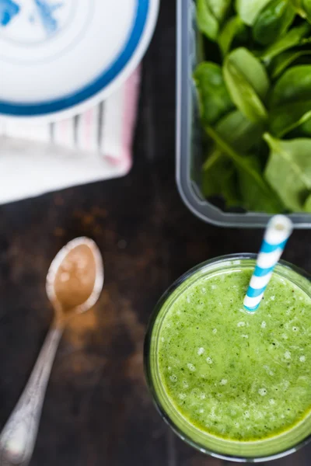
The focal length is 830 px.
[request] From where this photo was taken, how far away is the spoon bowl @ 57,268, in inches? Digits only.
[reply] 18.5
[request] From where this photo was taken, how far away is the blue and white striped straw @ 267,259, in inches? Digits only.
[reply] 14.1
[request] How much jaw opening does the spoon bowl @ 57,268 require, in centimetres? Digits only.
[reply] 3.2
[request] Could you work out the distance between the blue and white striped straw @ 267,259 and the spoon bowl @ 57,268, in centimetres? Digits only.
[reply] 15.4
